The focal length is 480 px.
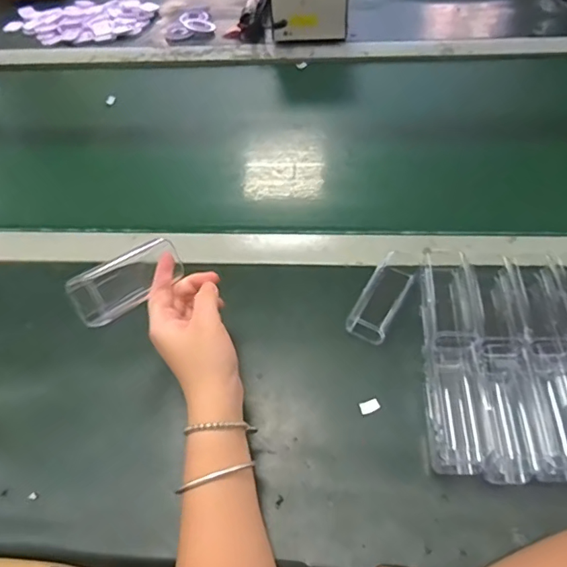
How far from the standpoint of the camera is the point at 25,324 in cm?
52.4

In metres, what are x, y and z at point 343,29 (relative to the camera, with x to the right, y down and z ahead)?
(0.102, -0.423, 0.836)

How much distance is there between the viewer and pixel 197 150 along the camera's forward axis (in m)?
0.751

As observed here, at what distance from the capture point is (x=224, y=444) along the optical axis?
0.368 metres

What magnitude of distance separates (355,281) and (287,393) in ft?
0.483

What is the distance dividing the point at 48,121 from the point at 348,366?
0.646m

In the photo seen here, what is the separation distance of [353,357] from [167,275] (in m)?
0.191

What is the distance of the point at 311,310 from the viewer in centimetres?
49.8

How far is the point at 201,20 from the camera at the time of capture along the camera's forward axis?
0.942 meters

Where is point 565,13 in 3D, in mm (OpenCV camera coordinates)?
(514, -487, 897)

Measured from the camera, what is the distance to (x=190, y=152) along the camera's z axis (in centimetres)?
74.9

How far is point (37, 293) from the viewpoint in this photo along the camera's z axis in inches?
21.50

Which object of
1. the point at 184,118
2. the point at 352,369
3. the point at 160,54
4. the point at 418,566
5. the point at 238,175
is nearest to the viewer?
the point at 418,566

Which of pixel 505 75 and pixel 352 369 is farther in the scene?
pixel 505 75

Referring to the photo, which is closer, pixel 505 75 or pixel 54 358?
pixel 54 358

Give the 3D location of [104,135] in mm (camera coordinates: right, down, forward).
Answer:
(-276, -227, 774)

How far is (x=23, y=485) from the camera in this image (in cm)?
41.5

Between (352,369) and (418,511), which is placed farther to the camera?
(352,369)

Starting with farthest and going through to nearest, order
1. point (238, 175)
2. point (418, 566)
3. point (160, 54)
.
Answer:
1. point (160, 54)
2. point (238, 175)
3. point (418, 566)

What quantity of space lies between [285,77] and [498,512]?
700 millimetres

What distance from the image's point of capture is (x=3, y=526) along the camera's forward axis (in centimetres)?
39.4

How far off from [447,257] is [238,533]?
1.191 feet

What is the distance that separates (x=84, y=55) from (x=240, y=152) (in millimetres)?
372
